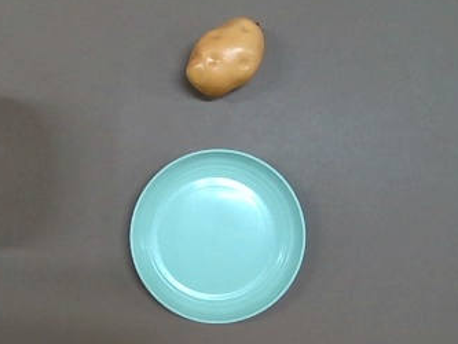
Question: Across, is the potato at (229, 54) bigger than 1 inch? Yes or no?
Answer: Yes.

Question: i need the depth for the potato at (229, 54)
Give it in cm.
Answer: Approximately 55.1 centimetres.

